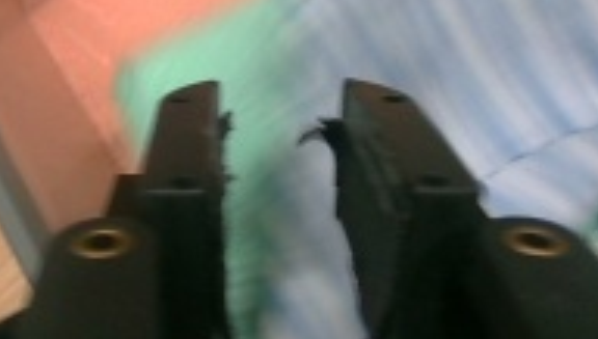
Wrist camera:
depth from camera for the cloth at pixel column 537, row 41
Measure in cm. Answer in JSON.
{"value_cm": 17.9}

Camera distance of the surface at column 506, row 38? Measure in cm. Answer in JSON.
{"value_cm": 18.0}

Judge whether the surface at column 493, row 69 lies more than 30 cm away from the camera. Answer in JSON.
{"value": false}

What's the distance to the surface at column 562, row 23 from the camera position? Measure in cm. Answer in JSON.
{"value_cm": 18.1}

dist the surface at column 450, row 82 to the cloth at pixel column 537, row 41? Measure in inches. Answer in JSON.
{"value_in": 1.0}

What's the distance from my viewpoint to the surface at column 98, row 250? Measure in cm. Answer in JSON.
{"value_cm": 7.6}

